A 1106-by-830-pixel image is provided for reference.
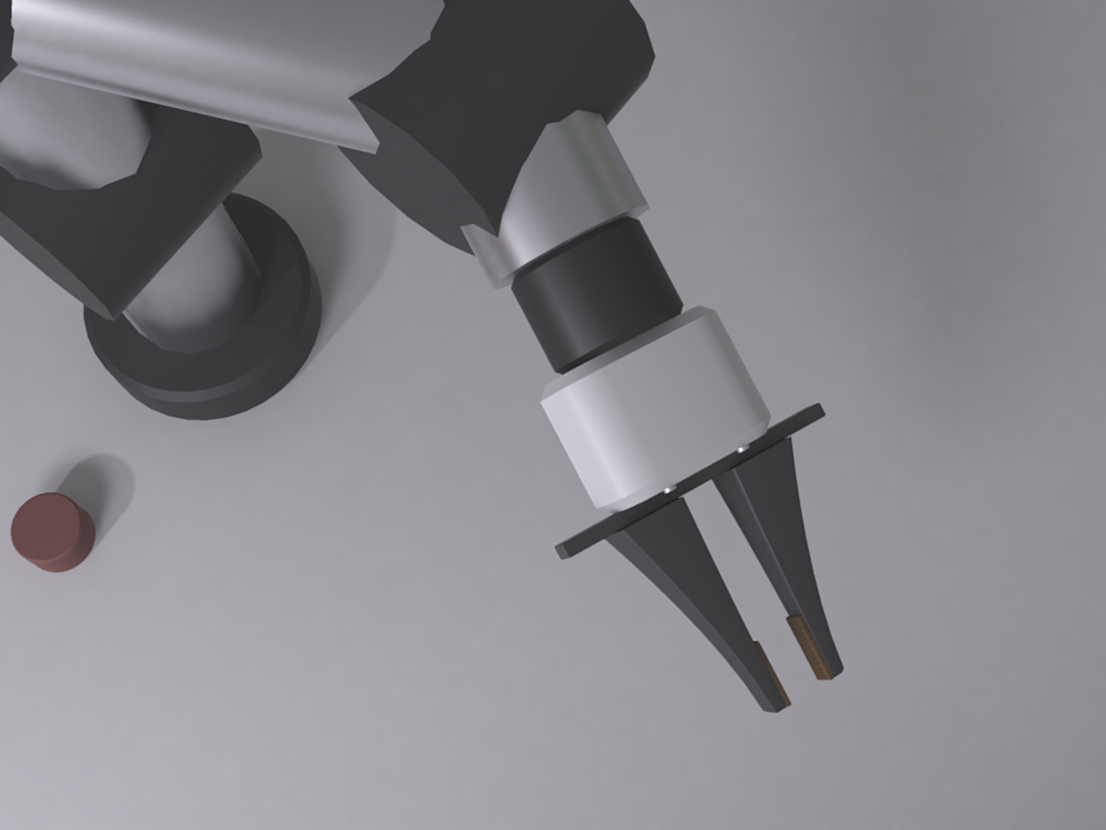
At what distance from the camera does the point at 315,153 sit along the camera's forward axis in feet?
2.883

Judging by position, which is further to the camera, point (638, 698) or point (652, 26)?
point (652, 26)

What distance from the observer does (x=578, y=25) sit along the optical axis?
1.941 ft

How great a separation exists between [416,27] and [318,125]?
0.051m

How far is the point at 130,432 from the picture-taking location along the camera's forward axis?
83.2 centimetres

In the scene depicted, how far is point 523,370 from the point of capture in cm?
82.7

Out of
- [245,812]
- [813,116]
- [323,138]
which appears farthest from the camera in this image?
[813,116]

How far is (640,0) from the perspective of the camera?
0.895 meters

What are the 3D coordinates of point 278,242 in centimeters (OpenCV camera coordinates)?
(-13.9, -8.8, 82.3)

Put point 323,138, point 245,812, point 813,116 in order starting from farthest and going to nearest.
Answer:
1. point 813,116
2. point 245,812
3. point 323,138

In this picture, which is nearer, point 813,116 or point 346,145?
point 346,145

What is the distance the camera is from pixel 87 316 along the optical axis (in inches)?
32.24

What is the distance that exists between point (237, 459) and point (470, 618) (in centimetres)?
14.7

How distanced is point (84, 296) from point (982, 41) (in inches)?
19.25

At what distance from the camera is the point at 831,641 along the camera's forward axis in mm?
624

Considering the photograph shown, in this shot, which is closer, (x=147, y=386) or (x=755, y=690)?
(x=755, y=690)

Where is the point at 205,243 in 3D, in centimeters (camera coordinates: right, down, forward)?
(-15.7, -7.7, 73.4)

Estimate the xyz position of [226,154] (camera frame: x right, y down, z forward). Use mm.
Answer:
(-138, -110, 684)

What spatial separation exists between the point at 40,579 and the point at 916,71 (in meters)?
0.526

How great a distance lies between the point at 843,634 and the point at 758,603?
0.140 ft

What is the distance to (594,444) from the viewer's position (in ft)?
1.967

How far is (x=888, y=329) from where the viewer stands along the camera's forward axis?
819mm

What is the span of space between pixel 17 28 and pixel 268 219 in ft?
0.913
